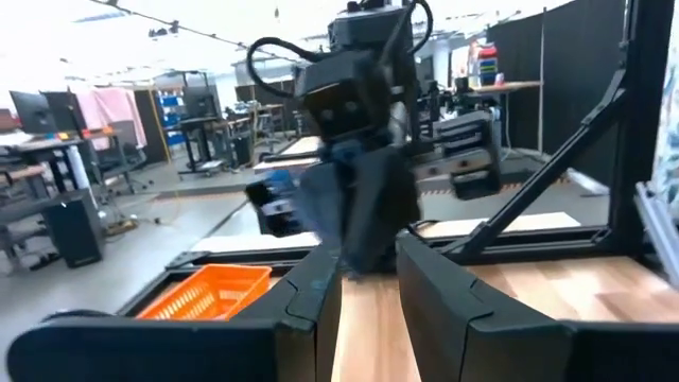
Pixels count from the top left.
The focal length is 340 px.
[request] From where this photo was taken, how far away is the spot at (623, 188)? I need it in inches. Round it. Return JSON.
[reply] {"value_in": 19}
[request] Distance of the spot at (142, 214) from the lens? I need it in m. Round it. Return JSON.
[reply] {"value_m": 4.18}
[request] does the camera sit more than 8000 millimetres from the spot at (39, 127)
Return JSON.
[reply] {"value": false}
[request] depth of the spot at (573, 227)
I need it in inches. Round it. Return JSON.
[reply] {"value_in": 22}
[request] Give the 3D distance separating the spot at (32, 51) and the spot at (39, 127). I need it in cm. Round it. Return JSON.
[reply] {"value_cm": 133}
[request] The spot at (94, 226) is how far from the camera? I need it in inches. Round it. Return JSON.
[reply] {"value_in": 120}
